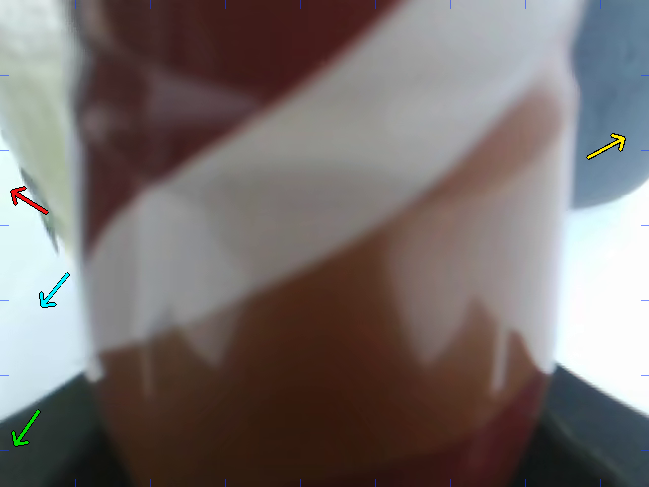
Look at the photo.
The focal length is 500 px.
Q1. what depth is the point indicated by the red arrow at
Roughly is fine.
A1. Around 0.17m.

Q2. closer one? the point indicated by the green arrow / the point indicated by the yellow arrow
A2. The point indicated by the green arrow.

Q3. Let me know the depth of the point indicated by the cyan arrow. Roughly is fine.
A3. Around 0.14m.

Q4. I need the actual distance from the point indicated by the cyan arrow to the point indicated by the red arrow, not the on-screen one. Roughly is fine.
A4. Around 0.06m.

